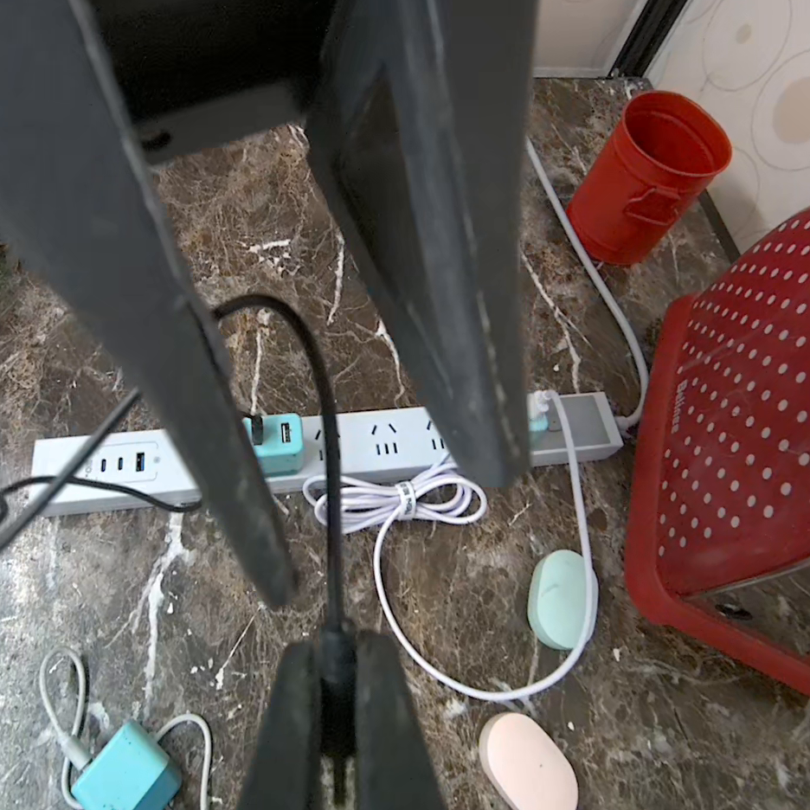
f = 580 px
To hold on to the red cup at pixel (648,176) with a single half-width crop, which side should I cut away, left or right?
Left.
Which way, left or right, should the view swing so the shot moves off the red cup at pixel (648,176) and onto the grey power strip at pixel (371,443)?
Left.
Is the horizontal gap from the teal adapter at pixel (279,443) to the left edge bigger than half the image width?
No.
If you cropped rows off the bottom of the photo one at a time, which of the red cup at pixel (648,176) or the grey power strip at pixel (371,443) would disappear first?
The grey power strip.
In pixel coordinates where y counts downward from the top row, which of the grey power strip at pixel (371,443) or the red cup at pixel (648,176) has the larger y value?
The grey power strip.
